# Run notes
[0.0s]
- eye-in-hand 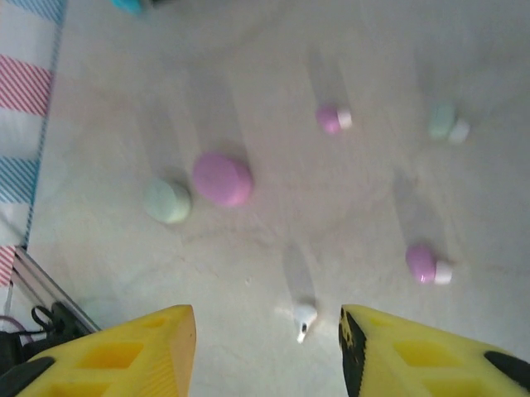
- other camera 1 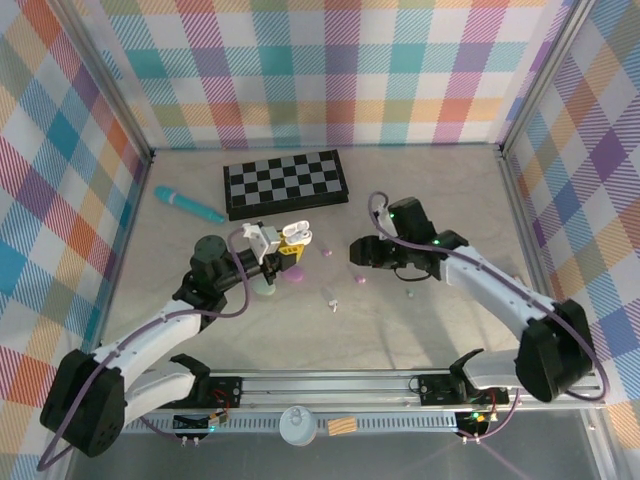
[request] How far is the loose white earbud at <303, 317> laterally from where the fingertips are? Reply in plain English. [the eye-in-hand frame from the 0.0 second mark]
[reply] About 30 millimeters to the right, I think.
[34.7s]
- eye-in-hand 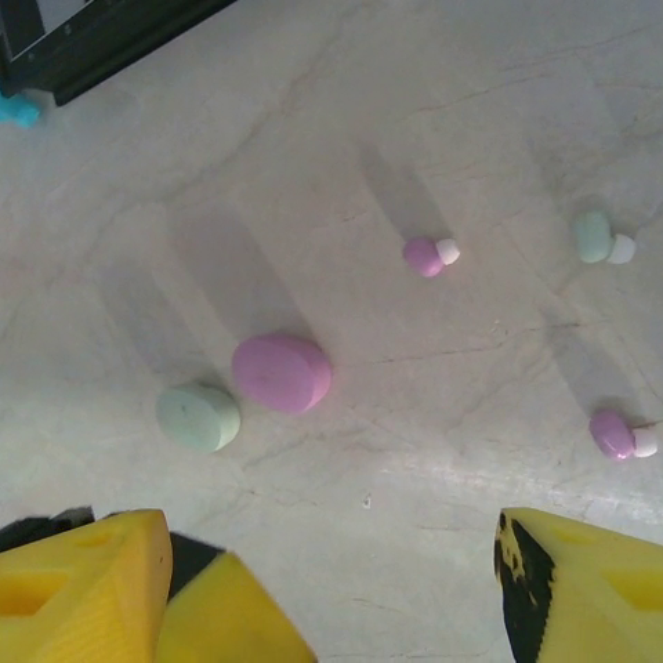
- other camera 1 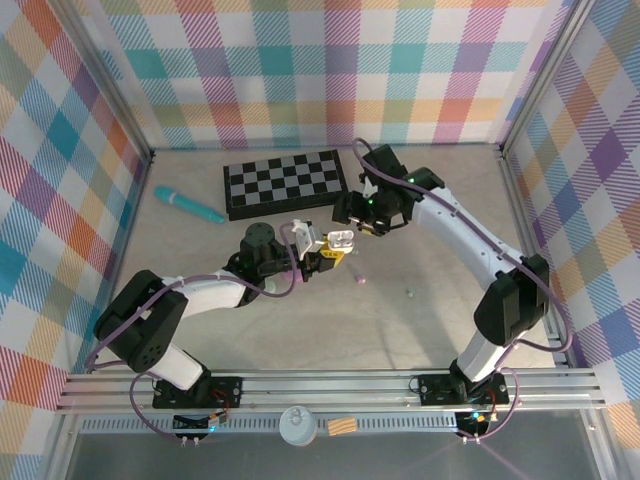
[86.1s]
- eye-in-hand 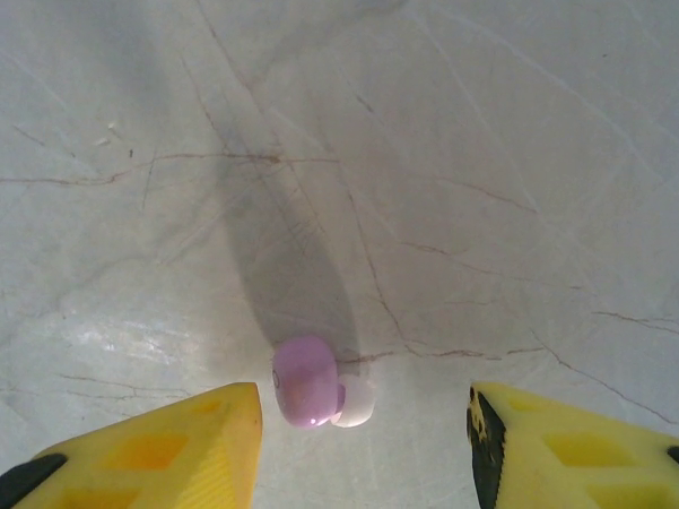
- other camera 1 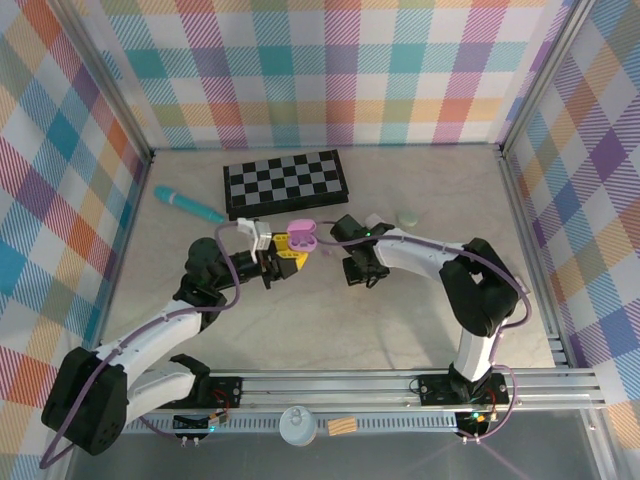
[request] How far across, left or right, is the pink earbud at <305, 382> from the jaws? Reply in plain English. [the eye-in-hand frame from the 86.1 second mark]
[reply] 13 millimeters to the left, more or less.
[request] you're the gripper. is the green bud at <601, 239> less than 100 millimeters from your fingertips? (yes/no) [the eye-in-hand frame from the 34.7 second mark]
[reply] no
